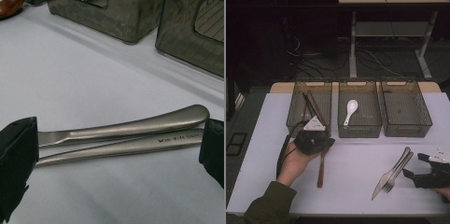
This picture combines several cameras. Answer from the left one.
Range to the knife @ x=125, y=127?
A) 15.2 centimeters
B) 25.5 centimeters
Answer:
A)
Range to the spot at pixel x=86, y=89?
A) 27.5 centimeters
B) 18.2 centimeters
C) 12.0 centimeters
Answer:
B)
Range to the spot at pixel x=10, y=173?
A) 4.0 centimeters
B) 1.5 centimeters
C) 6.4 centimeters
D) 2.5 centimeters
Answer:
C)
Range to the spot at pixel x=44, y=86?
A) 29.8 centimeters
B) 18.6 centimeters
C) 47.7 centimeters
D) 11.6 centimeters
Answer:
B)
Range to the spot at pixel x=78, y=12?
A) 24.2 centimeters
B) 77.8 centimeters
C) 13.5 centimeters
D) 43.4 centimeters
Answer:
A)
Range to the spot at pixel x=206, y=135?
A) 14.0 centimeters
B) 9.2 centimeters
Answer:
B)
